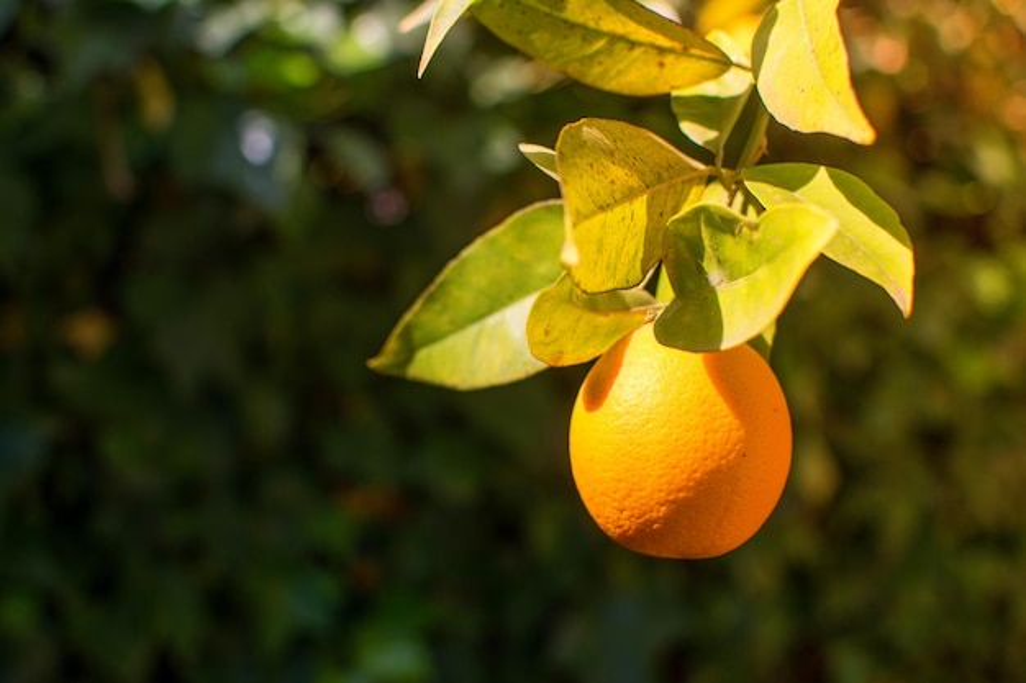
0.15 meters wide hole, the ripe orange at (x=679, y=446) pass or not
Answer: Yes.
Give your best guess for how wide the leaf at (x=481, y=307) is. Measure in metres.
Answer: 0.049
If I'm looking through this camera, how far away is the leaf at (x=481, y=307)? Measure in metres.
Answer: 0.590
Estimate the true distance between the leaf at (x=481, y=307) and the ripe orange at (x=679, y=446). Measure in metres.
Answer: 0.102
